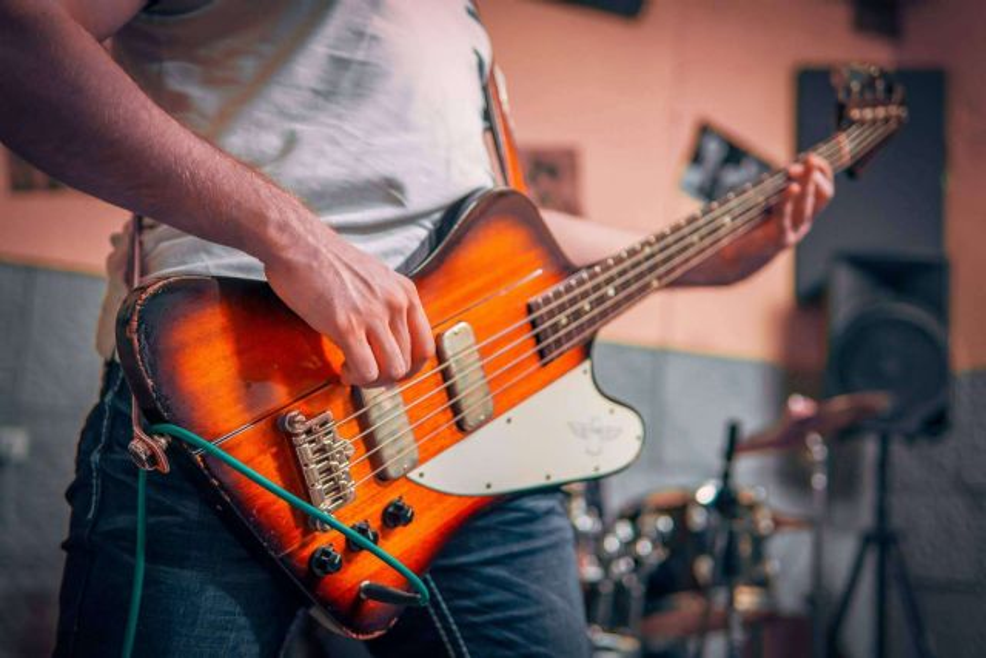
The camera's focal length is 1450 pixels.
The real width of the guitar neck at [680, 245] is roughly five centimetres.
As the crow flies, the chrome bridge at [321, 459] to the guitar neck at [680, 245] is fifty-six centimetres.
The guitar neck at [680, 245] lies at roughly one hundred fifty-nine centimetres from the camera.
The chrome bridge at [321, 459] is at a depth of one hundred twenty centimetres.
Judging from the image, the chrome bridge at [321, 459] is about eight centimetres long.
